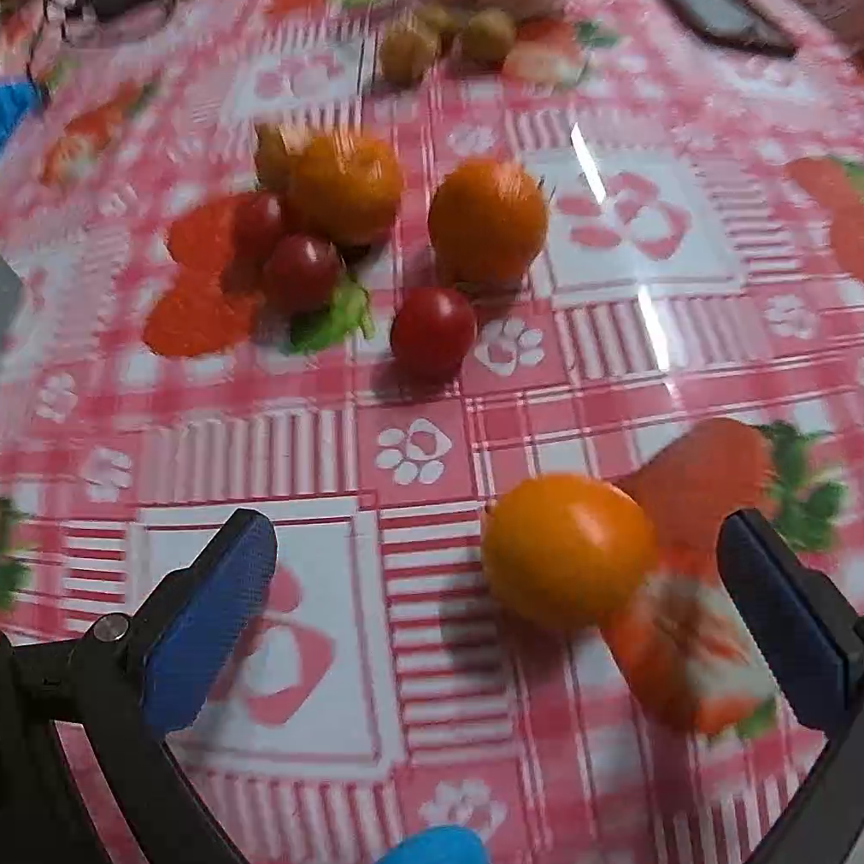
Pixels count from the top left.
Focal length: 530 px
Prompt: Hmm, which would you say is smaller in real life, the small orange located at x=343, y=196 or the small fruit located at x=433, y=326?
Response: small fruit

Prompt: Does the small orange located at x=343, y=196 need to move down or up in the image so that it reaches the small fruit located at x=433, y=326?
Response: down

